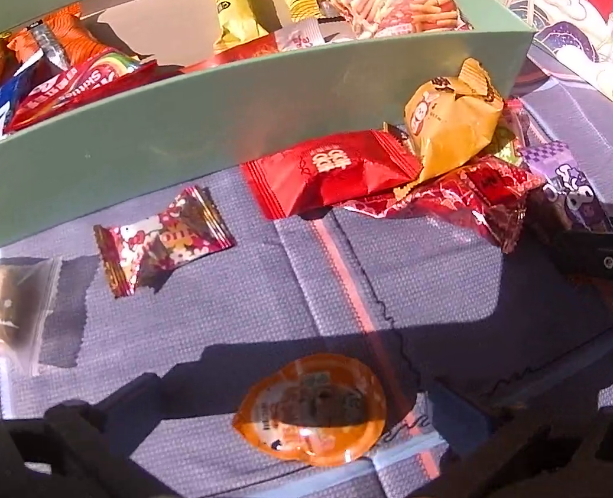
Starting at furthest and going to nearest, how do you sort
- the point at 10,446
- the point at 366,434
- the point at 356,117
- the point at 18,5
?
the point at 18,5
the point at 356,117
the point at 366,434
the point at 10,446

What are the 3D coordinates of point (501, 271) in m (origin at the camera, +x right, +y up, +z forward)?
(0.087, -0.009, 0.183)

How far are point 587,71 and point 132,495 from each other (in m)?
0.389

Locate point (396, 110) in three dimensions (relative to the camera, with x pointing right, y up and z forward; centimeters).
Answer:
(4.7, 7.2, 21.6)

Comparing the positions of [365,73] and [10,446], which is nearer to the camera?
[10,446]

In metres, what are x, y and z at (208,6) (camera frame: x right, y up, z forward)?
(-0.075, 0.192, 0.303)

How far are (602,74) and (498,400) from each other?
28.6 cm

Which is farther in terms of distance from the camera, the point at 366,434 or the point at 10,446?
the point at 366,434

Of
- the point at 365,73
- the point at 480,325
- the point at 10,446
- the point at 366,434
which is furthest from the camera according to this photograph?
the point at 365,73

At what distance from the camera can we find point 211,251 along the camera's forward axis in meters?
0.181

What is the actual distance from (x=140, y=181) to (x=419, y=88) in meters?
0.143

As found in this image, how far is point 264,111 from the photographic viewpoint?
0.187 m

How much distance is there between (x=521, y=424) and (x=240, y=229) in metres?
0.141

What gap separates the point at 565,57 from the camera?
29.1cm

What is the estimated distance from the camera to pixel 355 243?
18.8cm

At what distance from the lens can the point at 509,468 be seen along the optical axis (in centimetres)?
6.8

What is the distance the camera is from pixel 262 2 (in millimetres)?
301

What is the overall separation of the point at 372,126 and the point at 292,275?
0.308 ft

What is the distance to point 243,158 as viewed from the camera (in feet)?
0.673

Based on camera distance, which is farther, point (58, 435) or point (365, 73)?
point (365, 73)

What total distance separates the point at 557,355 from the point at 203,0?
34.4 centimetres

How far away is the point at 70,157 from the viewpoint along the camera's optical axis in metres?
0.161

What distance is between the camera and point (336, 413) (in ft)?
0.443
